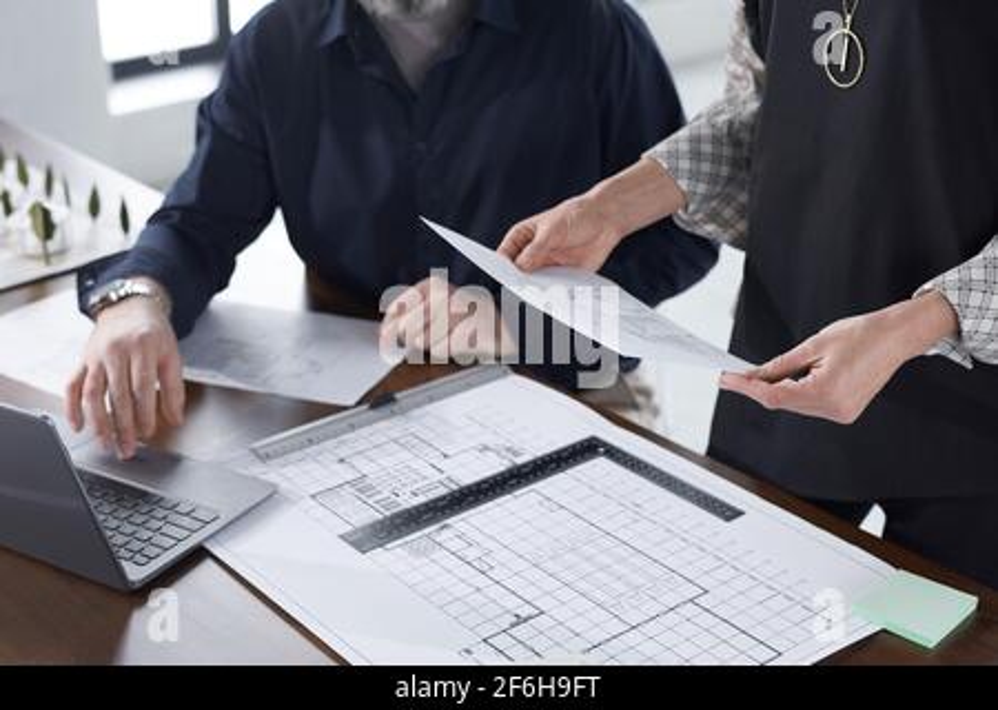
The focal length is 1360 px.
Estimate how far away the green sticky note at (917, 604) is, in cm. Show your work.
Opposite edges: (867, 591), (961, 626)
True size: about 8.7 cm
Apparent size = sqrt((961 - 867)^2 + (626 - 591)^2) = 100 px
Distance from the camera = focal length * true size / apparent size = 1360 * 8.7 / 100 = 118.3 cm
